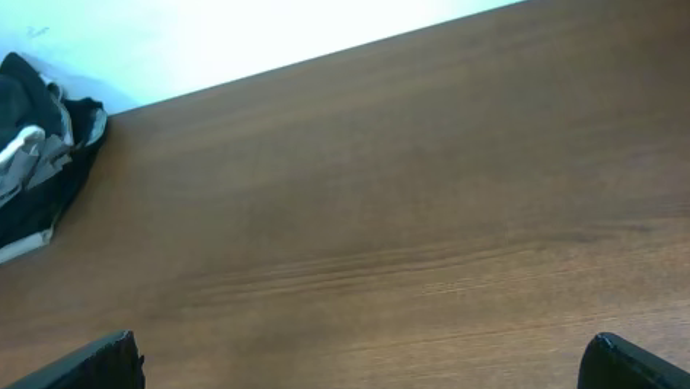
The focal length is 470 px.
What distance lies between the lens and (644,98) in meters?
0.510

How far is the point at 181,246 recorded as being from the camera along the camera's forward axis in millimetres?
592

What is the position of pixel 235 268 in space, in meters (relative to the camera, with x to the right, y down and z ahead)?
(-0.124, 0.084, 0.544)

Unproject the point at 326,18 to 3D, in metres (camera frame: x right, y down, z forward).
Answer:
(-0.027, -0.266, 0.707)

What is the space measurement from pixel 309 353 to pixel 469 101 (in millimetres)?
358

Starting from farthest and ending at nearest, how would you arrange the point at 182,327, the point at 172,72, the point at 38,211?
the point at 172,72, the point at 38,211, the point at 182,327

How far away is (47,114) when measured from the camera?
706mm

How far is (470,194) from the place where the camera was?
50.5 centimetres

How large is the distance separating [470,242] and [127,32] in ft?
1.977

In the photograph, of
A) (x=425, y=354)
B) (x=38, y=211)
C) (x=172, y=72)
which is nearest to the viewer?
(x=425, y=354)

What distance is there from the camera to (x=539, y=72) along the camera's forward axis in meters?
0.586

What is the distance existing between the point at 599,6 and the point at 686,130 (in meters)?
0.249

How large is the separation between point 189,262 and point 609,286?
0.447 meters

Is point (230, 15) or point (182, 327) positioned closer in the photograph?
point (182, 327)

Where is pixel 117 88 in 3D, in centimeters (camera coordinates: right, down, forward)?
(-38.5, -18.0, 80.5)

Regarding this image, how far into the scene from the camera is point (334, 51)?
75.0cm

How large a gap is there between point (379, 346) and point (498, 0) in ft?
1.740

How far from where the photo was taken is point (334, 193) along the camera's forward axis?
568 millimetres

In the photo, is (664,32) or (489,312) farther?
(664,32)

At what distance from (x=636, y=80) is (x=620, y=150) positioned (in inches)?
4.39

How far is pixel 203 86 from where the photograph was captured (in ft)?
2.633

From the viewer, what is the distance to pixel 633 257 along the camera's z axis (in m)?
0.409
